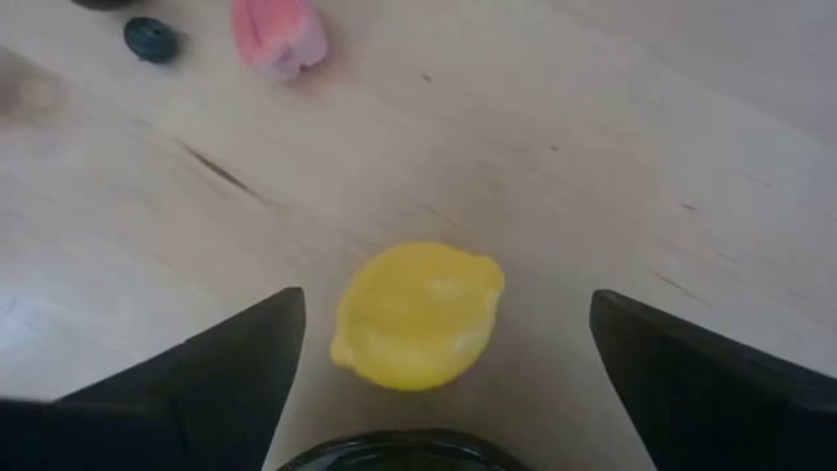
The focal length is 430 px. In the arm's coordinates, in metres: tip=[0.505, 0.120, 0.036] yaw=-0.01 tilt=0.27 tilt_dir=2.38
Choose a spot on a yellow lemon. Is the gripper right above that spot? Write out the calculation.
Yellow lemon: pixel (416, 309)
Going straight down, the gripper lands at: (465, 294)
Offset right in the picture ≈ -0.014 m
Offset up in the picture ≈ -0.004 m
Picture right, in the arm's axes = (cos(yaw), sin(yaw)) = (cos(-0.01), sin(-0.01)) = (1.000, -0.010)
Picture up, in the arm's axes = (-sin(yaw), cos(yaw)) = (0.010, 1.000)
Move = offset right × picture right + offset up × picture up = -0.014 × (1.000, -0.010) + (-0.004) × (0.010, 1.000) = (-0.014, -0.004) m
Target = tip + move = (0.505, 0.120) + (-0.014, -0.004) = (0.491, 0.116) m
Distance to move = √((-0.014)² + (-0.004)²) = 0.015 m
Lined up (within 0.02 m)? 0.015 < 0.02, so yes
